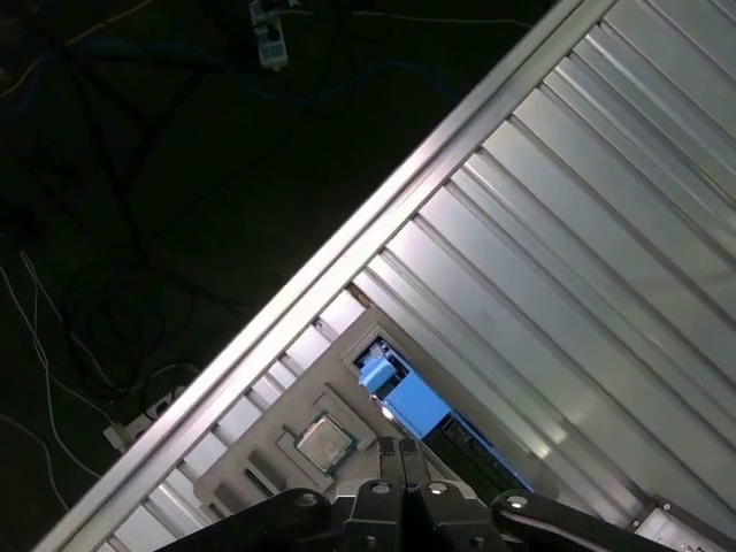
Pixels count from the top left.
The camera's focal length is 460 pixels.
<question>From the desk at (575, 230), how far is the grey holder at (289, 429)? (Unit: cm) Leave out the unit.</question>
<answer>28.8</answer>
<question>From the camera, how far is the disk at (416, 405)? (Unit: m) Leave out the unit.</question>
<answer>0.215</answer>
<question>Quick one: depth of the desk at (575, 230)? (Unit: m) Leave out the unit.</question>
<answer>0.384</answer>
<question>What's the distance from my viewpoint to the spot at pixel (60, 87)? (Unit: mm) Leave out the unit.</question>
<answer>1204</answer>
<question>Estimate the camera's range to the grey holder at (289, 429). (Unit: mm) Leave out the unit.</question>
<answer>357</answer>
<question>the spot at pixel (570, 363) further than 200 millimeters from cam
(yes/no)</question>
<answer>yes</answer>
